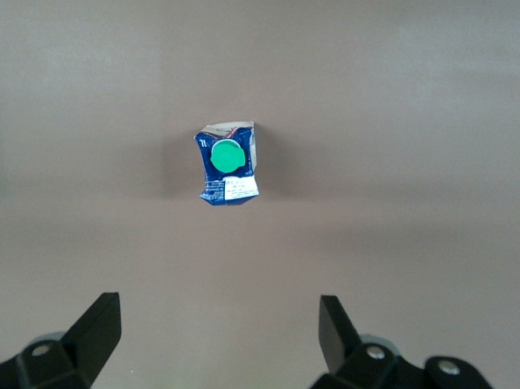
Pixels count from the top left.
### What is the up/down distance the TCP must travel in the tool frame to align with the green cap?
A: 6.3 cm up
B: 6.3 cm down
A: 6.3 cm up

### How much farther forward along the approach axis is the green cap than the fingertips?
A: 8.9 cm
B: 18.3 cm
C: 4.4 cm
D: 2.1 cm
B: 18.3 cm

